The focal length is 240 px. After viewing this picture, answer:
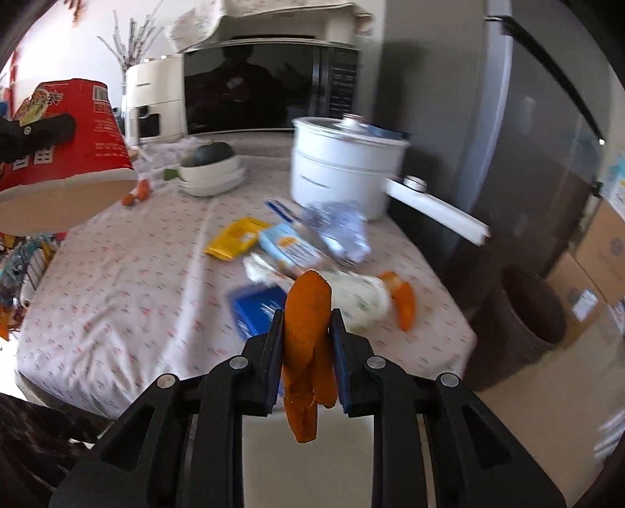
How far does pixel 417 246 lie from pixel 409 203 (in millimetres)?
235

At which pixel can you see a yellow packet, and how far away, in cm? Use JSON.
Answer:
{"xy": [236, 238], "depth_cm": 38.1}

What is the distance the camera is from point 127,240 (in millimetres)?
381

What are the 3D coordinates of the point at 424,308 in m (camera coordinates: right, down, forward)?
(0.169, 0.073, 0.314)

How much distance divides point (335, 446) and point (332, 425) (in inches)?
0.99

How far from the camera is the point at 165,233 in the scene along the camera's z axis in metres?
0.408

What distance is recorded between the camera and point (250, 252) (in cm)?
37.5

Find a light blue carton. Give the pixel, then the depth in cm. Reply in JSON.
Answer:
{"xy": [291, 246], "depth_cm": 34.6}

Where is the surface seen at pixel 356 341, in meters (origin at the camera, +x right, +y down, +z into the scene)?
(0.020, 0.033, 0.091)

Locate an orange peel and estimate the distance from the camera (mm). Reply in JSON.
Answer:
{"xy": [307, 340], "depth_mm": 99}

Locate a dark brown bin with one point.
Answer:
(520, 324)

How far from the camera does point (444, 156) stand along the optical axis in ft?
1.500

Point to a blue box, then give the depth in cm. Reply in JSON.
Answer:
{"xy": [254, 309], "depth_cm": 24.0}

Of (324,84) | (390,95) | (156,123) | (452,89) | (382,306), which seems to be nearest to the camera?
(382,306)

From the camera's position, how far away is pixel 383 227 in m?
0.473

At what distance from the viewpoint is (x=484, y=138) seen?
12.71 inches

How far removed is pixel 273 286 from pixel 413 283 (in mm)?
224

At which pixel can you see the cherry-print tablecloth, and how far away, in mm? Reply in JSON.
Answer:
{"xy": [129, 289], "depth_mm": 297}

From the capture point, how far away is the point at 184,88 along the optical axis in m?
0.436

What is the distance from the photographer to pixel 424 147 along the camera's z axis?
0.526m

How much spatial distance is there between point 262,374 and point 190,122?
65.3cm

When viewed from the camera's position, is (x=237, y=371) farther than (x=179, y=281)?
No
